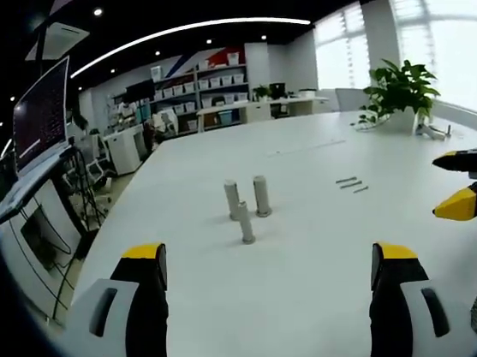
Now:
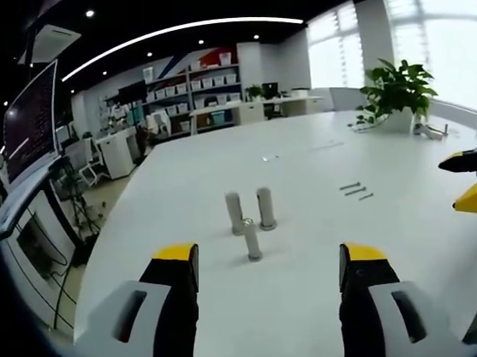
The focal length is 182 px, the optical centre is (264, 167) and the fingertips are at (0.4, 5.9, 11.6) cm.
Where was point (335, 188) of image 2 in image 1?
[331, 182]
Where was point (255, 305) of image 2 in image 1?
[245, 283]
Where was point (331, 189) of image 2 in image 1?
[328, 183]
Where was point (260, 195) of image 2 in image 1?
[256, 182]
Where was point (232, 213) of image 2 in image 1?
[230, 201]
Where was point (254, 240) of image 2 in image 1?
[247, 222]
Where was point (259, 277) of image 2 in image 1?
[252, 259]
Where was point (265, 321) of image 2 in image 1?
[253, 299]
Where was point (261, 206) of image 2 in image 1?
[257, 195]
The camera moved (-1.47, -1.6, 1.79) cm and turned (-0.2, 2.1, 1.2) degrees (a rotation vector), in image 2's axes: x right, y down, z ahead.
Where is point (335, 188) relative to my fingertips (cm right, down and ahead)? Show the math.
Same point in image 1: (331, 182)
Lens distortion: too large to triangulate
Estimated depth ~ 34.5 cm
Right of the camera ~ 14.3 cm
Down from the camera ~ 4.4 cm
From the fingertips = (right, down, depth) - fingertips = (14.3, 4.4, 34.5) - (0.4, 5.9, 11.6) = (13.9, -1.5, 22.9) cm
Between the fingers? no
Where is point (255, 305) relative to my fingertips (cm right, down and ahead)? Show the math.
Same point in image 1: (245, 283)
Lens distortion: too large to triangulate
Estimated depth ~ 15.3 cm
Right of the camera ~ -0.9 cm
Down from the camera ~ 14.8 cm
From the fingertips = (right, down, depth) - fingertips = (-0.9, 14.8, 15.3) - (0.4, 5.9, 11.6) = (-1.3, 8.9, 3.7) cm
Between the fingers? no
